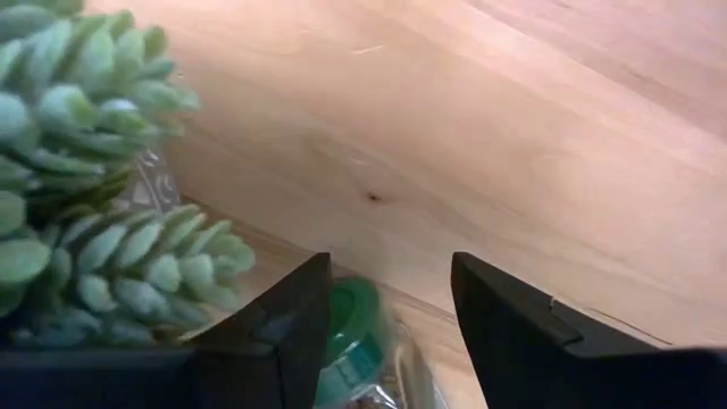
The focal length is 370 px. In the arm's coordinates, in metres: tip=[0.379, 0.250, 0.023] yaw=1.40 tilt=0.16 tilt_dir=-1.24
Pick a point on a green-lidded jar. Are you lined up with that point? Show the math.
Green-lidded jar: pixel (351, 332)
Going straight down, the gripper lands at: (400, 227)
Error right in the picture ~ -0.012 m
Error up in the picture ~ -0.018 m
Picture right, in the arm's axes = (cos(yaw), sin(yaw)) = (cos(1.40), sin(1.40)) = (0.170, 0.985)
Picture up, in the arm's axes = (-sin(yaw), cos(yaw)) = (-0.985, 0.170)
Move = error right * picture right + error up * picture up = -0.012 * (0.170, 0.985) + (-0.018) * (-0.985, 0.170) = (0.016, -0.015) m
New position = tip + move = (0.379, 0.250) + (0.016, -0.015) = (0.395, 0.235) m
Distance to move = sqrt(0.016**2 + (-0.015)**2) = 0.022 m
Lined up (within 0.02 m)? 0.022 >= 0.02, so no
